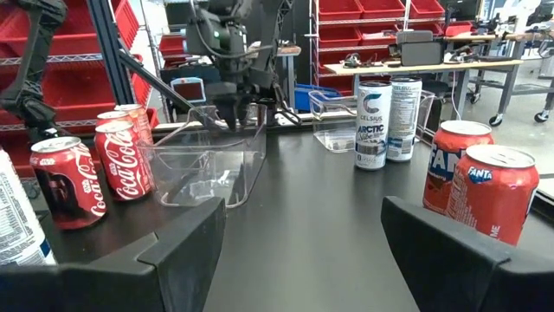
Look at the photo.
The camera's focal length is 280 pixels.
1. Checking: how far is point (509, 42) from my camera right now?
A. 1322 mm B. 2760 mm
B
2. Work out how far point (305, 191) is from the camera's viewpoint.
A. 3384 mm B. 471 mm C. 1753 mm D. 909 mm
B
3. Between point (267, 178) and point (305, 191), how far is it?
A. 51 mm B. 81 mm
B
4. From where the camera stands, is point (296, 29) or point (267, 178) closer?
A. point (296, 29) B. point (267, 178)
B
